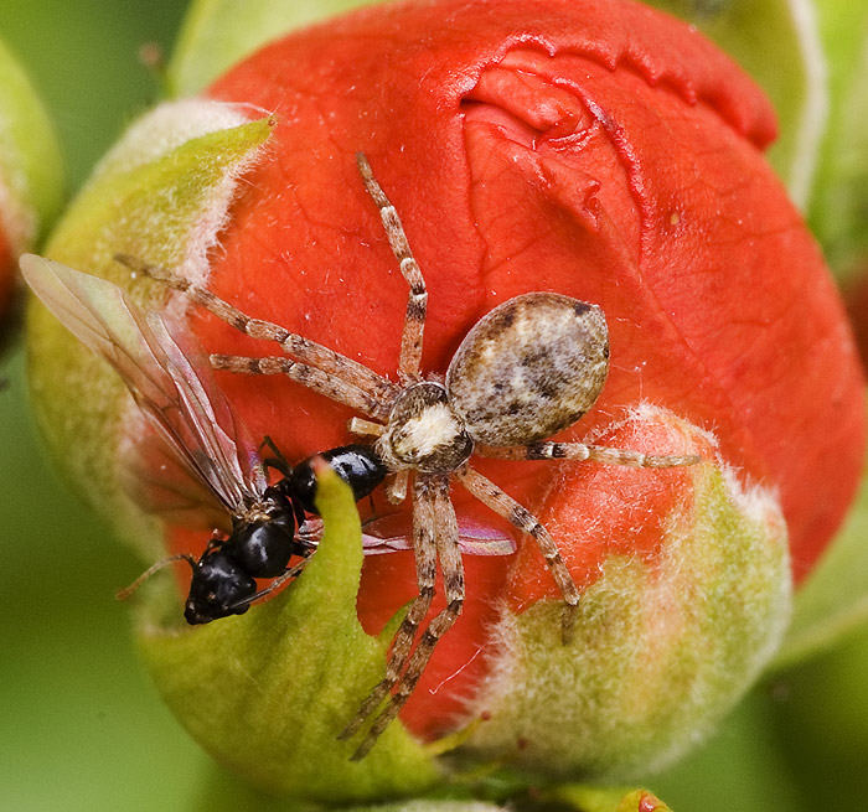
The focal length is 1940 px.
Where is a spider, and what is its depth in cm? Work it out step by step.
Location: (449, 427)
Opposite edges: (360, 154), (563, 640)
Size in pixels = √((563 − 360)² + (640 − 154)²) = 527 px
Physical size ≈ 1.0 cm
Depth = focal length × physical size / size in pixels = 1940 × 1.0 / 527 = 3.7 cm
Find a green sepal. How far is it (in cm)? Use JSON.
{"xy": [143, 232], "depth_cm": 3.9}
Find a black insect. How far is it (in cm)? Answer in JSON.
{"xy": [200, 450], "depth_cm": 3.7}
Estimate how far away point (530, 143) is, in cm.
3.5
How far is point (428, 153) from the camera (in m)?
0.035
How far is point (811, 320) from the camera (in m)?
0.040
